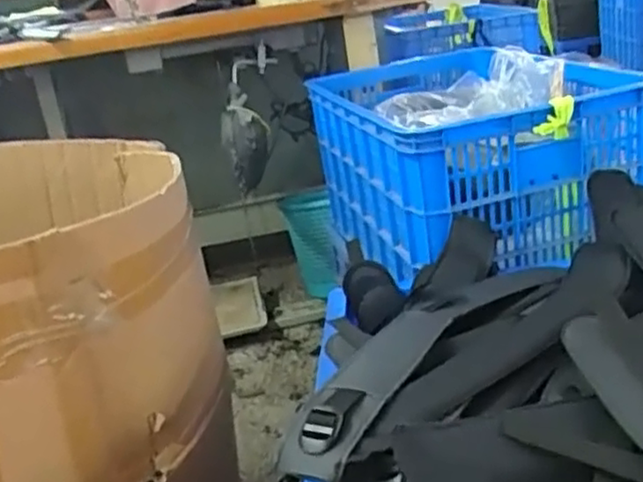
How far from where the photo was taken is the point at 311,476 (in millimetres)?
542

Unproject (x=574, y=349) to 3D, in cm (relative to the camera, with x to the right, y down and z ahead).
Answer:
(22.3, 9.5, 60.4)

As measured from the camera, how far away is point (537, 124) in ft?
2.897

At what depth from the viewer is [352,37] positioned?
142.7 centimetres

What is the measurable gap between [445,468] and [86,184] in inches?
29.58

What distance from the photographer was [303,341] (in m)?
1.616

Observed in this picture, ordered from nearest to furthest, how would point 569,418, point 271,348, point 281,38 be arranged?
point 569,418
point 281,38
point 271,348

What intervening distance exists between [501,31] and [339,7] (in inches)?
26.71

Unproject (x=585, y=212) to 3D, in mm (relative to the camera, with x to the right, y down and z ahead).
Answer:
(380, -41, 977)

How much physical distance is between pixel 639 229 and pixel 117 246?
58.9 centimetres

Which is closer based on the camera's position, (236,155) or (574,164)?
(574,164)

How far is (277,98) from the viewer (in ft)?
5.902

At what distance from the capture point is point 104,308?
65.0 cm

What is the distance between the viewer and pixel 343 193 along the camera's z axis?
1.302 m

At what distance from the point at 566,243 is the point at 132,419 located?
0.637 m

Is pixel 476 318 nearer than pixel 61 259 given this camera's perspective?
No

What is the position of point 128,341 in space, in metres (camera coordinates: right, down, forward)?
(-0.182, 0.094, 0.681)

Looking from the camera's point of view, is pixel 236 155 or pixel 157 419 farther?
pixel 236 155

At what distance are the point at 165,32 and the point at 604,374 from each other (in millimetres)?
1142

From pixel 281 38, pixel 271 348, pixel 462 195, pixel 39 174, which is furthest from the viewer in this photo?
pixel 271 348

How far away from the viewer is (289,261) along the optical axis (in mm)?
1956

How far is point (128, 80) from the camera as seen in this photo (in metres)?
1.761

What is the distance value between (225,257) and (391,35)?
0.771 meters
